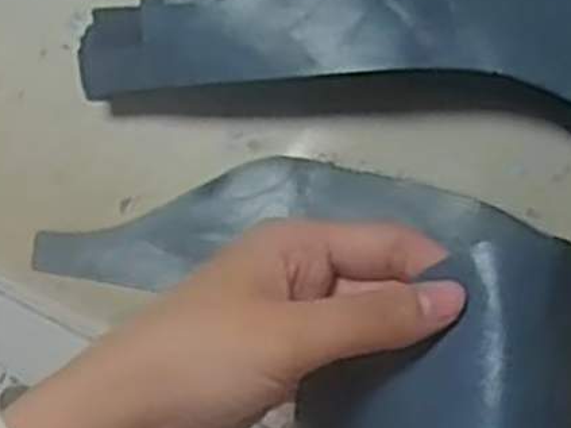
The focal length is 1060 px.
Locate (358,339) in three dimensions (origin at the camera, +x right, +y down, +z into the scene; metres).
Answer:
(0.021, 0.035, 0.299)

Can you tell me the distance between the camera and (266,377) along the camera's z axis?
0.30m

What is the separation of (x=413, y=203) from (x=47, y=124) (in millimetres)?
167

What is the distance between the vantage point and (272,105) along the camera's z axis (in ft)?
1.57

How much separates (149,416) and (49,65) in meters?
0.24

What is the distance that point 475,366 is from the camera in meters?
0.31

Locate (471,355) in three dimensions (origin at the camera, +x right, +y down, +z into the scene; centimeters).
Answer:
(5.5, 4.1, 31.0)

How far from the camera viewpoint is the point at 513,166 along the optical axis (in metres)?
0.46

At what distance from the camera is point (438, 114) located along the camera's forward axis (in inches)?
18.42

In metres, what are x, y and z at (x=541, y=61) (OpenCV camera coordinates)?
(0.103, -0.061, 0.418)

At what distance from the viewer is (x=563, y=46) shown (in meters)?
0.42

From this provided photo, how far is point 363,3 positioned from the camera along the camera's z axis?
432 mm

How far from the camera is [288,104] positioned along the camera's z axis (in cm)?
47.7

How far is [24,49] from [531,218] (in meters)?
0.24

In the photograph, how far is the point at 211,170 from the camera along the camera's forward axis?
0.48 m
